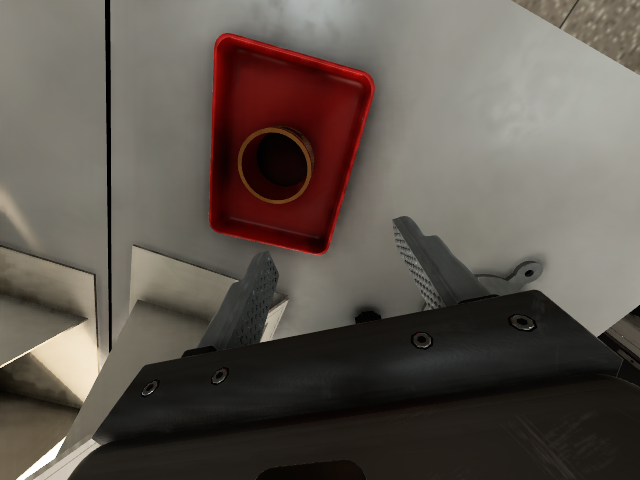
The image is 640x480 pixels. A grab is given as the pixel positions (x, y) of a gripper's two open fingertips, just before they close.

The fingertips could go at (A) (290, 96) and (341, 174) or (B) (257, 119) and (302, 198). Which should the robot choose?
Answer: B

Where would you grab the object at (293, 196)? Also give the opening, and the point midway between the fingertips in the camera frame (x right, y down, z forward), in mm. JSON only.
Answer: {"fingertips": [[247, 124], [311, 195]], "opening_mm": 80, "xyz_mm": [-34, -70, 218]}

